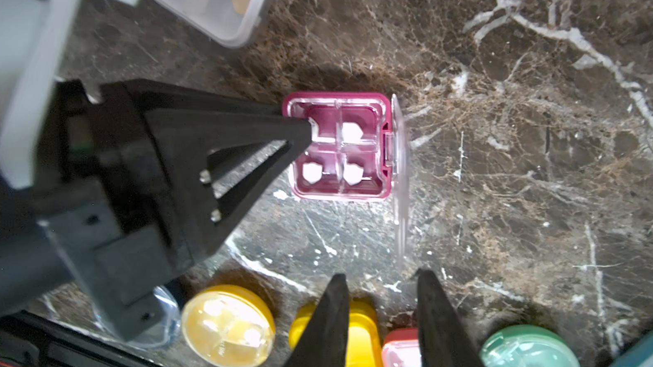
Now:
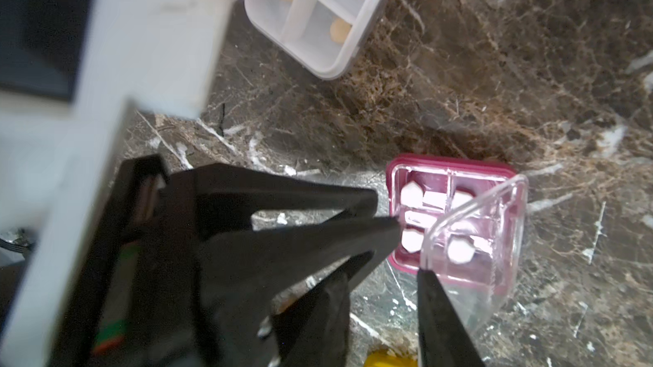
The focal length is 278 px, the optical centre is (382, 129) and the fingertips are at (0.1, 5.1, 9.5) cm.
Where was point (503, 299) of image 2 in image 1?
[404, 226]
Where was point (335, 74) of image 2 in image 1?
[240, 43]
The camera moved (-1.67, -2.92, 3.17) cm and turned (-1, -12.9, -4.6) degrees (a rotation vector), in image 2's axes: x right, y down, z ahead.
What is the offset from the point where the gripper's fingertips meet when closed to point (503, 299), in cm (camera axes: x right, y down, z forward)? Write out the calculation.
Match in image 1: (404, 226)
Lens distortion: small
Without the rotation = (404, 226) rotated by (1, 12.9, 4.6) degrees = (461, 229)
Parallax in y = 229 - 299 = -70 px
Pixels from centre = 229 - 129 = 100 px
Depth = (focal length × move down - pixels from centre × move ahead) / parallax = (278 × (-2.92) - 100 × 3.17) / (-70) = (-811.76 - 317) / (-70) = -1128.76 / (-70) = 16.1 cm
Right of the camera ≈ 7.0 cm
Down from the camera ≈ 9.2 cm
From the fingertips = (right, down, depth) - fingertips = (7.0, 9.2, 16.1) - (0.1, 5.1, 9.5) = (6.9, 4.1, 6.6) cm
Would the fingertips close on that exact spot? no
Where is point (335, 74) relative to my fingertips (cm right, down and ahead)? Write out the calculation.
Match in image 1: (240, 43)
Lens distortion: small
Without the rotation = (240, 43) rotated by (1, 12.9, 4.6) degrees = (318, 37)
Parallax in y = 37 - 74 = -37 px
Pixels from centre = 37 - 129 = -92 px
Depth = (focal length × move down - pixels from centre × move ahead) / parallax = (278 × (-2.92) - (-92) × 3.17) / (-37) = (-811.76 - (-291.64)) / (-37) = -520.12 / (-37) = 14.1 cm
Right of the camera ≈ -2.4 cm
Down from the camera ≈ -2.6 cm
From the fingertips = (right, down, depth) - fingertips = (-2.4, -2.6, 14.1) - (0.1, 5.1, 9.5) = (-2.5, -7.7, 4.6) cm
Would the fingertips close on that exact spot? no
